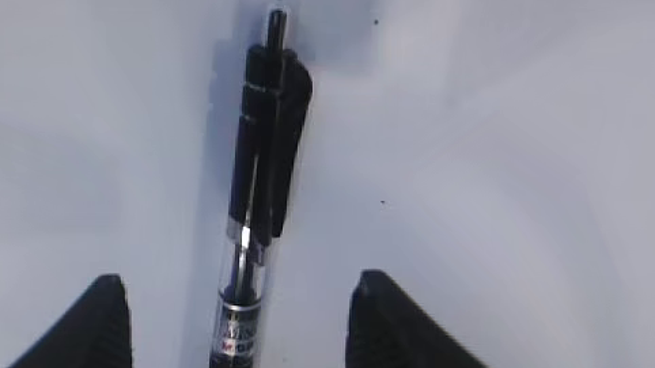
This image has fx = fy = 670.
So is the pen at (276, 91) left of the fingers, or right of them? Right
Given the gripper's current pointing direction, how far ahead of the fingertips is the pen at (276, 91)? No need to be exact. 0.04 meters
